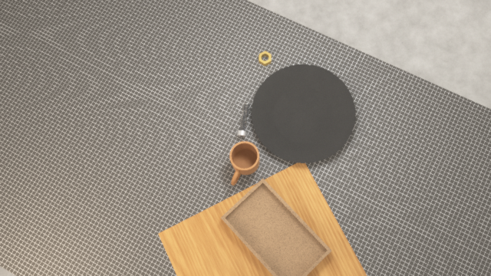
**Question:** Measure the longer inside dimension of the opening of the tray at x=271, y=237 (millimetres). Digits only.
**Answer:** 221

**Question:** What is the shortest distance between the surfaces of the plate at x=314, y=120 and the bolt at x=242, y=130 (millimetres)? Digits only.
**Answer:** 10

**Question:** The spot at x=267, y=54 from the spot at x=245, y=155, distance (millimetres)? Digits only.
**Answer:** 277

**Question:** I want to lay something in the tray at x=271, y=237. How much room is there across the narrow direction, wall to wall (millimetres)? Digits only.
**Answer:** 125

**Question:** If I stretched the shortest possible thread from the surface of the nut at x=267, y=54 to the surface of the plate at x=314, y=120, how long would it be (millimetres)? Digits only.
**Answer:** 35

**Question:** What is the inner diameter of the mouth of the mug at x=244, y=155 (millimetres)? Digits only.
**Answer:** 62

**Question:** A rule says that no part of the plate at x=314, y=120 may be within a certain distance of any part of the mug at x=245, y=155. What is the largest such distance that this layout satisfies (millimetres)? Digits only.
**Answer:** 23

